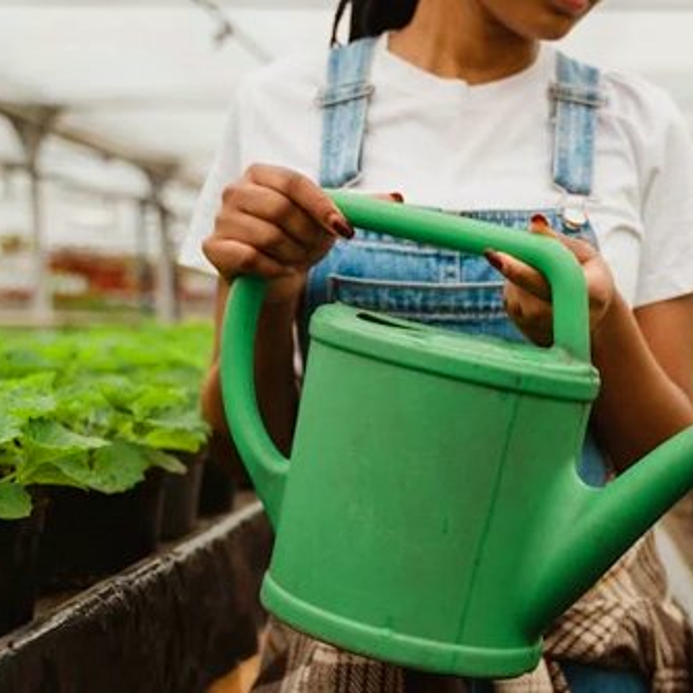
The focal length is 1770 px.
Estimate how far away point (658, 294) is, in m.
1.908
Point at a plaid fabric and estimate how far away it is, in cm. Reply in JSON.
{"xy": [575, 637], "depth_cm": 167.2}
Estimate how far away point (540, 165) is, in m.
1.910
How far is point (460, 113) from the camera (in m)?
1.928
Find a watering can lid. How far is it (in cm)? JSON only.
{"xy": [456, 352], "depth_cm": 127.7}
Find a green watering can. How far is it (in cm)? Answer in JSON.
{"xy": [477, 460], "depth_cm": 129.4}
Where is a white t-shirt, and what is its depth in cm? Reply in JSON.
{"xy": [496, 161], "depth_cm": 190.9}
